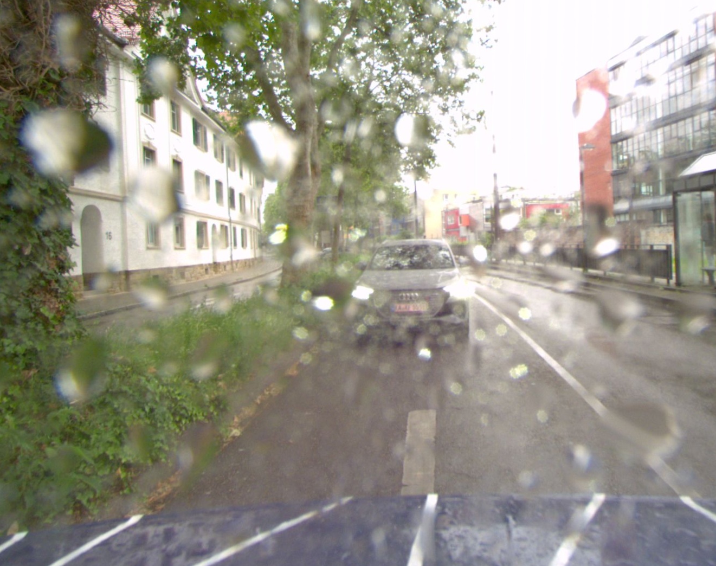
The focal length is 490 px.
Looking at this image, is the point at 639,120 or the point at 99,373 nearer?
the point at 99,373

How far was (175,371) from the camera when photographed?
17.4 feet

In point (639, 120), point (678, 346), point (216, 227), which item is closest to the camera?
point (678, 346)

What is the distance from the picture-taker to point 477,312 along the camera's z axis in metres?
11.1

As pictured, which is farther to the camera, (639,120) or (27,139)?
(639,120)

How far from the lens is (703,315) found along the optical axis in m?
8.57

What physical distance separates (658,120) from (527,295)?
105 ft

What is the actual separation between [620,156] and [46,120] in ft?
178

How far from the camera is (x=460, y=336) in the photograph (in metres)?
7.78

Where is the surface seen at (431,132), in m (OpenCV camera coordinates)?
(3.20, -6.33, 20.17)

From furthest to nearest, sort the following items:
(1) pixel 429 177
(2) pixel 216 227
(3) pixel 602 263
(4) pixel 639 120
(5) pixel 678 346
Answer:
1. (4) pixel 639 120
2. (2) pixel 216 227
3. (1) pixel 429 177
4. (3) pixel 602 263
5. (5) pixel 678 346

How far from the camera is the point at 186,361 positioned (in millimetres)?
6353

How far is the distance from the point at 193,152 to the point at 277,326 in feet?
79.8

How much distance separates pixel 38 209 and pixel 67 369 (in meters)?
1.12

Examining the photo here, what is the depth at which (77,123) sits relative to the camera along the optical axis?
13.4ft

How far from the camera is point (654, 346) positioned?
686cm

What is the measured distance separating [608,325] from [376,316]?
461cm

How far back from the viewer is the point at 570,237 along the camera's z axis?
124ft

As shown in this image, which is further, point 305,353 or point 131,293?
point 131,293

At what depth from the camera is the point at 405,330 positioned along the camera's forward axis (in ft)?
23.6

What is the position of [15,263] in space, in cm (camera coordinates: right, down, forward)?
(-214, -14, 357)

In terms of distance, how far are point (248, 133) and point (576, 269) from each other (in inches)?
548

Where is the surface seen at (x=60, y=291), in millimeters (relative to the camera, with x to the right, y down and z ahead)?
(-2067, 44, 3925)
